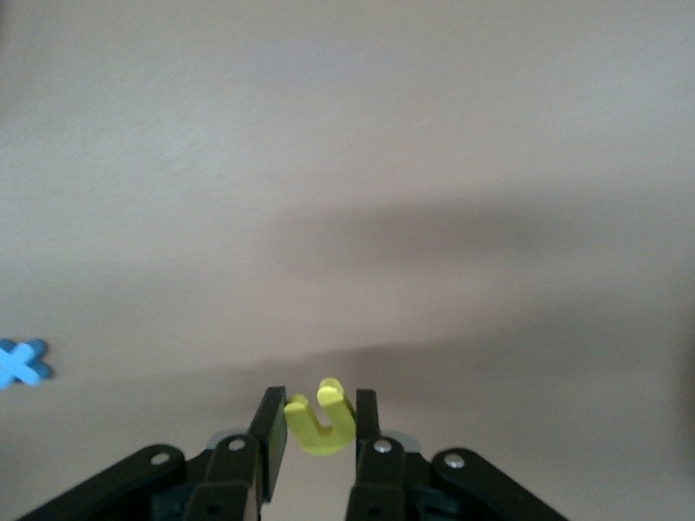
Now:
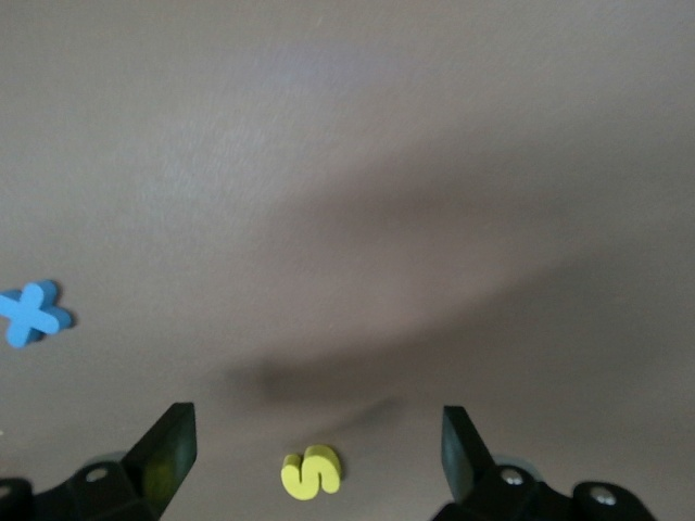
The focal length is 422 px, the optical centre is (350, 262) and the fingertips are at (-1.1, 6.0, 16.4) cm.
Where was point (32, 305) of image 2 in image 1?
[20, 359]
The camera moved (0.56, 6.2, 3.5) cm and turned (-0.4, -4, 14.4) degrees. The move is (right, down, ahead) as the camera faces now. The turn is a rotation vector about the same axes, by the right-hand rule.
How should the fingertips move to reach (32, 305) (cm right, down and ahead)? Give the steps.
Match in image 1: (20, 359)
Lens distortion: small
Corrected for the turn = (20, 359) rotated by (0.4, 4, -14.4) degrees = (97, 423)
Disparity in y = 423 - 305 = 118 px
Pixels from centre = 423 - 262 = 161 px
Depth = (focal length × move down - pixels from centre × move ahead) / disparity = (422 × 6.2 - 161 × 3.5) / 118 = (2616.4 - 563.5) / 118 = 2052.9 / 118 = 17.4 cm
Right of the camera ≈ -13.3 cm
Down from the camera ≈ 1.8 cm
Offset = (right, down, depth) - fingertips = (-13.3, 1.8, 17.4) - (-1.1, 6.0, 16.4) = (-12.2, -4.2, 1.0) cm
If I closed now, would that point be between the fingertips? no
